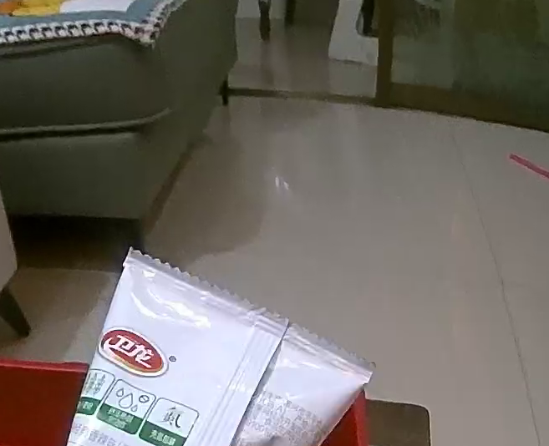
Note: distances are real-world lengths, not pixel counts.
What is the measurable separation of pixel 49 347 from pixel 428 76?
1.32 metres

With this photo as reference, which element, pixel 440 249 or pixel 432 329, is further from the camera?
pixel 440 249

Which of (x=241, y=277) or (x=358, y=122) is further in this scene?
(x=358, y=122)

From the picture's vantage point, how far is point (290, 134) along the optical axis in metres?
1.50

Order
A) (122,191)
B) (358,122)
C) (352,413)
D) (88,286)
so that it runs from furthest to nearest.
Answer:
(358,122) → (88,286) → (122,191) → (352,413)

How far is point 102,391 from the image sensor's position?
12.7 cm

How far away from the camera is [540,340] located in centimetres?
85.7

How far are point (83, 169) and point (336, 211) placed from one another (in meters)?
0.51

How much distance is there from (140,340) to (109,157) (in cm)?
69.7

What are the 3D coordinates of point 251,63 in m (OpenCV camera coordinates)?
(-0.064, -0.532, 2.038)

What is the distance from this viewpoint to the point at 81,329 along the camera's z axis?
0.83 metres

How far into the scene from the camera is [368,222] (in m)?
1.13

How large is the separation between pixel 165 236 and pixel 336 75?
1.09 m

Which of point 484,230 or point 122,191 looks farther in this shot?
point 484,230

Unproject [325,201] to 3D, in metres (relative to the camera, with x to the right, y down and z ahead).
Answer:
(0.097, -0.042, 1.190)

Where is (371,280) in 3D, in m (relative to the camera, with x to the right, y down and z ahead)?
(0.152, 0.085, 0.966)

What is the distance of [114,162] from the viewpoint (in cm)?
80.4

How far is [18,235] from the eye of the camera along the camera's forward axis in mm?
1040

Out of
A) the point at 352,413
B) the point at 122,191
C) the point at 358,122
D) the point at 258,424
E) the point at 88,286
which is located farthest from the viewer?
the point at 358,122

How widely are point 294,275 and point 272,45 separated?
153.0cm

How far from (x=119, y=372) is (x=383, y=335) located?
0.76m

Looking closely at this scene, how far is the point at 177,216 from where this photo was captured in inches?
44.06

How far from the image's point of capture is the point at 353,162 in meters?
1.36
